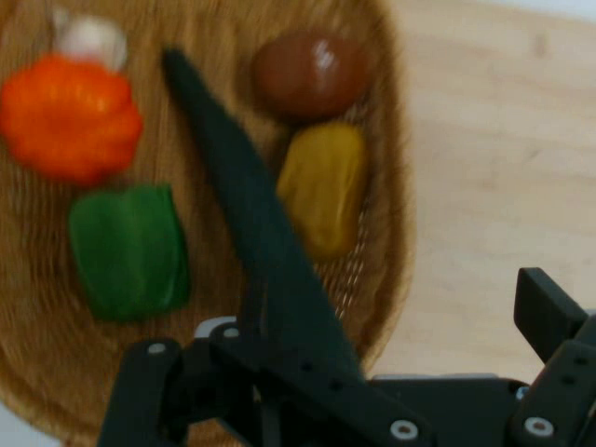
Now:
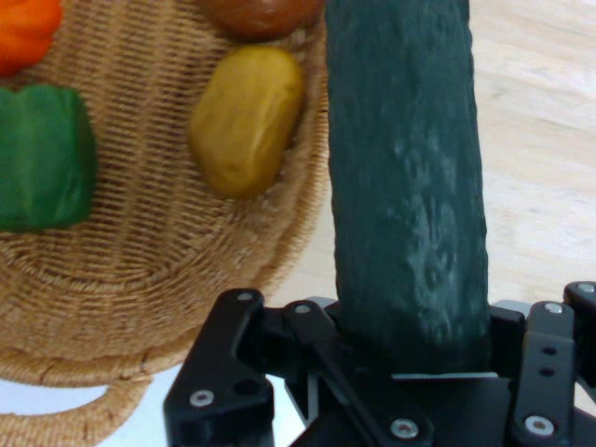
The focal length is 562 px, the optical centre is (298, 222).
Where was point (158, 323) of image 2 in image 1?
hidden
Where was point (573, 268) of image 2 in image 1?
out of view
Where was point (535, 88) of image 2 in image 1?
[577, 147]
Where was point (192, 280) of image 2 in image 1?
hidden
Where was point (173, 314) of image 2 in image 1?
hidden
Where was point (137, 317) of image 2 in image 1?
hidden
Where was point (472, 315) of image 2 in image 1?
moved
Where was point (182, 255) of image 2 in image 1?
hidden
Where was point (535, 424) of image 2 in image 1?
on the gripper
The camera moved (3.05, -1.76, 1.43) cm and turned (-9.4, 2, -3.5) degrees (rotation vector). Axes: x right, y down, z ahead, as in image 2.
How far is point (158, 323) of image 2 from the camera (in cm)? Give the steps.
In image 1: hidden, so can't triangulate
Depth by eye ≈ 34.2 cm
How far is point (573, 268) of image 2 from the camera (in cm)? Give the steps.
In image 1: out of view, so can't triangulate
Depth by eye ≈ 40.2 cm
